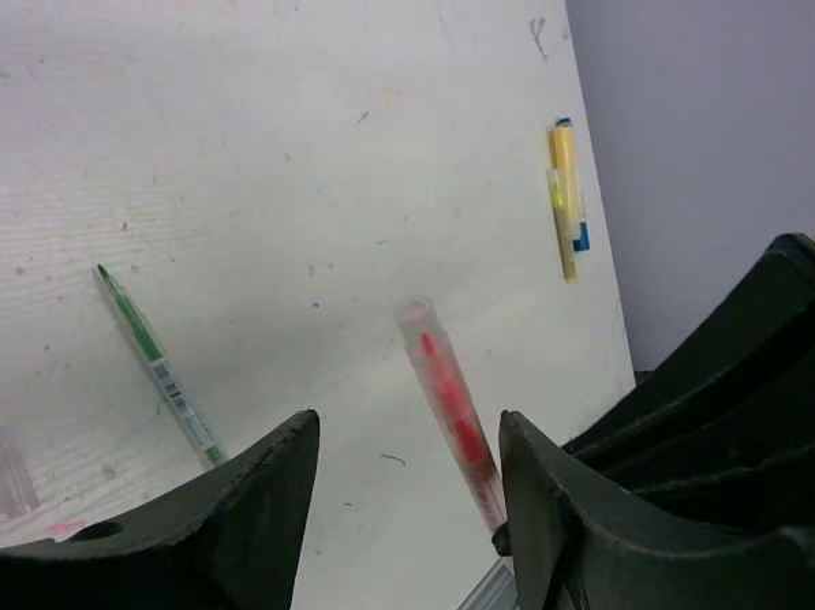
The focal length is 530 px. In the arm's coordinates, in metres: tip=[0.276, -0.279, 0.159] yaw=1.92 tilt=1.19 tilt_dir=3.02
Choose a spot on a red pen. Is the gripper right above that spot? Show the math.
Red pen: at (471, 444)
Spot straight below the gripper: (416, 419)
Error right in the picture: about 0.003 m
Error up in the picture: about -0.005 m
Picture right, in the arm's axes = (cos(yaw), sin(yaw)) = (cos(1.92), sin(1.92)) = (-0.342, 0.940)
Picture up, in the arm's axes = (-sin(yaw), cos(yaw)) = (-0.940, -0.342)
Move = error right * picture right + error up * picture up = 0.003 * (-0.342, 0.940) + (-0.005) * (-0.940, -0.342) = (0.004, 0.005) m
Target = tip + move = (0.276, -0.279) + (0.004, 0.005) = (0.280, -0.274) m
Distance to move = sqrt(0.004^2 + 0.005^2) = 0.006 m
Lined up (within 0.02 m)? 0.006 < 0.02, so yes
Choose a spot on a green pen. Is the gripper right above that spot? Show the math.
Green pen: at (195, 429)
Spot straight below the gripper: (416, 419)
Error right in the picture: about 0.006 m (measured in the arm's xy plane; from this camera angle, the point appears left of the landing spot)
Error up in the picture: about -0.007 m
Picture right, in the arm's axes = (cos(yaw), sin(yaw)) = (cos(1.92), sin(1.92)) = (-0.342, 0.940)
Picture up, in the arm's axes = (-sin(yaw), cos(yaw)) = (-0.940, -0.342)
Move = error right * picture right + error up * picture up = 0.006 * (-0.342, 0.940) + (-0.007) * (-0.940, -0.342) = (0.005, 0.008) m
Target = tip + move = (0.276, -0.279) + (0.005, 0.008) = (0.281, -0.271) m
Distance to move = sqrt(0.005^2 + 0.008^2) = 0.009 m
Lined up (within 0.02 m)? 0.009 < 0.02, so yes
